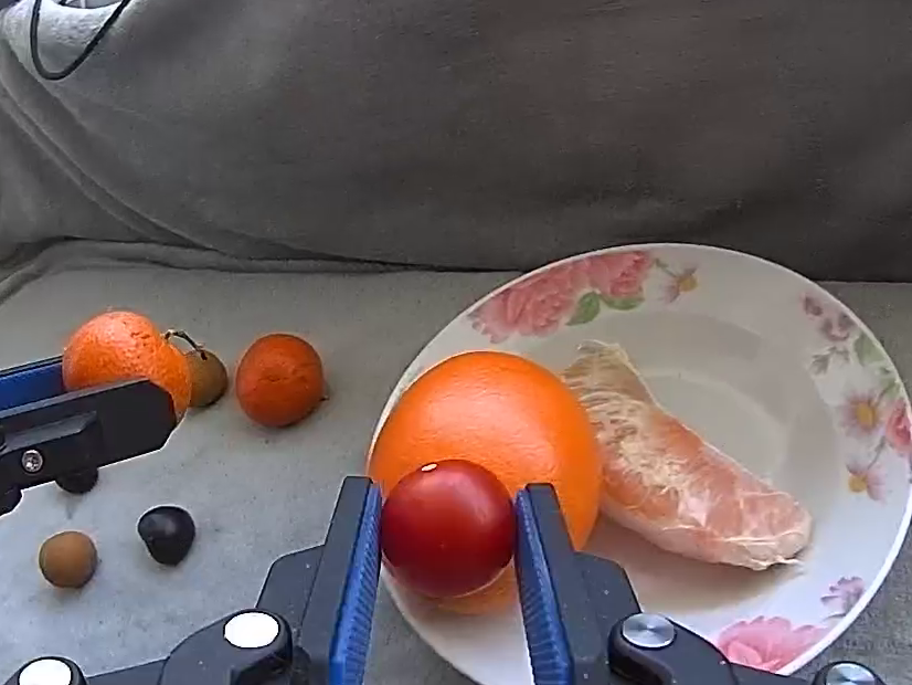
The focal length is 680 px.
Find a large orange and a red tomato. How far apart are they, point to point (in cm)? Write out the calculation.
Large orange: at (499, 411), depth ≈ 16.9 cm
Red tomato: at (449, 516), depth ≈ 11.1 cm
Offset across the image ≈ 1.7 cm
Depth offset = 16.9 − 11.1 = 5.8 cm
Straight-line distance = √(offset across the image² + depth offset²) = √(1.7² + 5.8²) = 6.0 cm
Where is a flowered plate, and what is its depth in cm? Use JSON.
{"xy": [751, 351], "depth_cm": 23.0}
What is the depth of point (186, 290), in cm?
39.9
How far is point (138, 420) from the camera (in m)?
0.15
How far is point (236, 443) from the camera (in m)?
0.29
